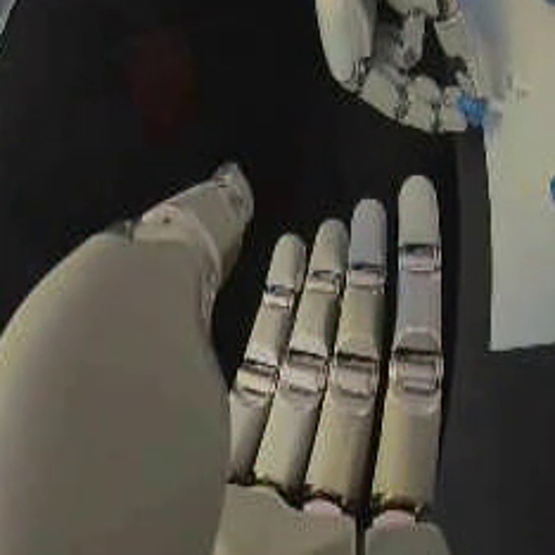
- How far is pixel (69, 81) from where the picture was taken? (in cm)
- About 75.1 centimeters
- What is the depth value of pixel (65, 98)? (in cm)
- About 73.9 centimeters
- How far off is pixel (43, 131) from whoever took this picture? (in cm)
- About 72.5 centimeters
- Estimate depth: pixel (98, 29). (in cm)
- About 78.2 centimeters
